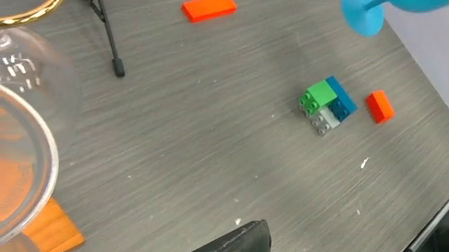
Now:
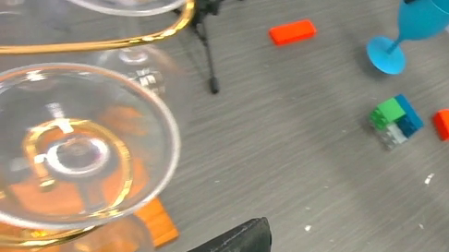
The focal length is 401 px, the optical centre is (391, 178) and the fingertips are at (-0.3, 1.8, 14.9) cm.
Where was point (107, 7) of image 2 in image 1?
out of view
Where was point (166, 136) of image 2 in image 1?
[38, 139]
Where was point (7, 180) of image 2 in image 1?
out of view
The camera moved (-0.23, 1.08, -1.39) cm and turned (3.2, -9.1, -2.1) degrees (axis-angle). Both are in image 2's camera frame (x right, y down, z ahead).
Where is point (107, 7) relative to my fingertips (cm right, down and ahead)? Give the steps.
Same point in image 1: out of view, so can't triangulate
Depth: about 17.4 cm
Right of the camera: about -12.5 cm
Down from the camera: about -7.5 cm
From the fingertips = (right, down, depth) - fingertips = (-12.5, -7.5, 17.4) - (-0.3, 1.8, 14.9) = (-12.2, -9.3, 2.5) cm
Between the fingers? no
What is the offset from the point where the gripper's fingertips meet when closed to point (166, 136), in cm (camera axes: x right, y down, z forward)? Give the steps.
Same point in image 1: (38, 139)
Lens distortion: small
With the camera's turn undone = (38, 139) rotated by (-3.2, 9.1, 2.1) degrees = (140, 154)
Shift in x = 140 - 166 = -26 px
Pixels from centre = 140 - 391 = -251 px
Depth = (focal length * move right - pixels from centre * move ahead) / shift = (401 * (-0.23) - (-251) * (-1.39)) / (-26) = (-92.23 - 348.89) / (-26) = -441.12 / (-26) = 17.0 cm
Right of the camera = (x - centre x) * depth / focal length = (166 - 391) * 17.0 / 401 = -9.5 cm
Down from the camera = (y - centre y) * depth / focal length = (136 - 178) * 17.0 / 401 = -1.8 cm
From the fingertips = (right, down, depth) - fingertips = (-9.5, -1.8, 17.0) - (-0.3, 1.8, 14.9) = (-9.2, -3.6, 2.1) cm
Between the fingers? no
